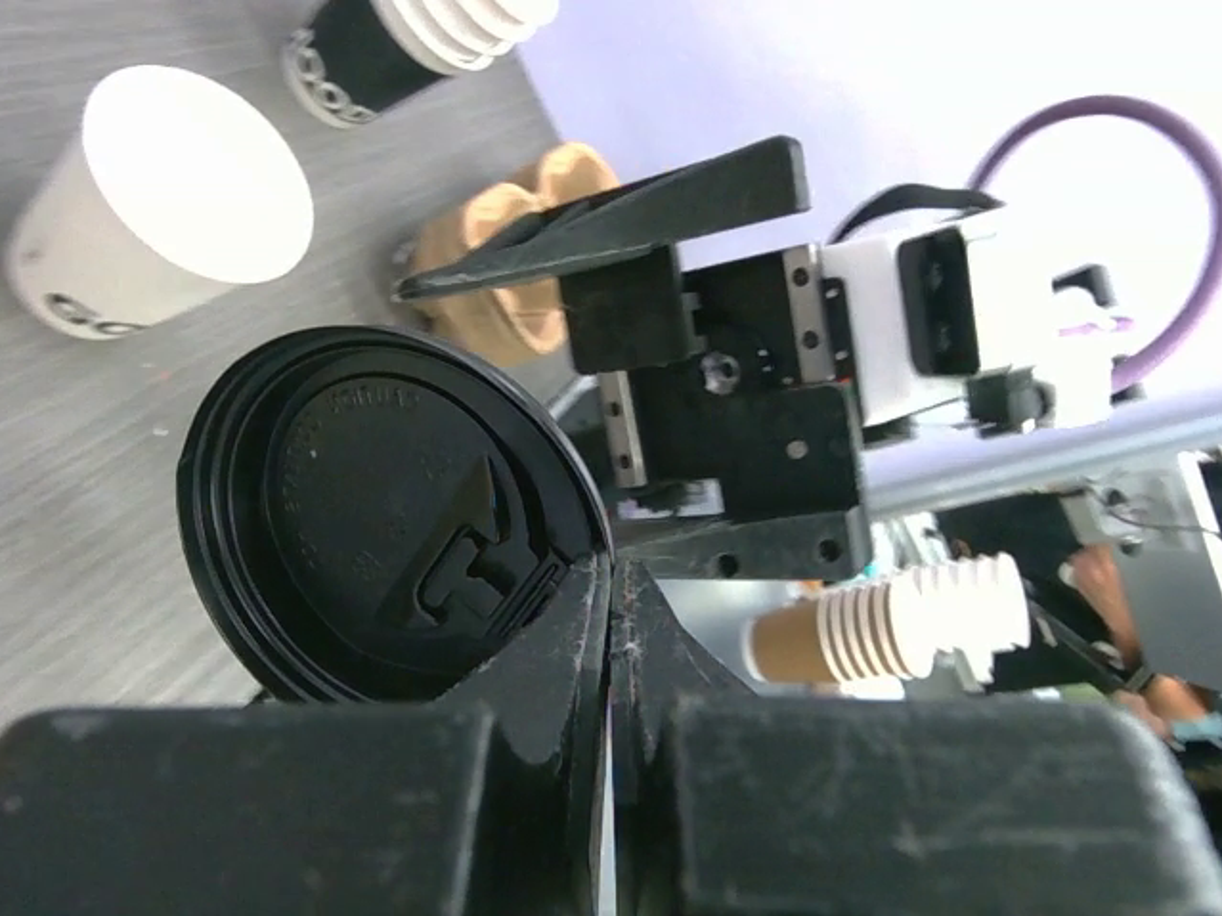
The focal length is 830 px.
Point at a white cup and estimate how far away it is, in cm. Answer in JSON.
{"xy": [165, 220], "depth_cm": 30.2}
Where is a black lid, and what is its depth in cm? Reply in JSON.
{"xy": [391, 507], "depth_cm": 16.6}
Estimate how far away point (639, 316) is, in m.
0.284
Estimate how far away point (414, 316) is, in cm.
55.9
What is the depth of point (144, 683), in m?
0.360
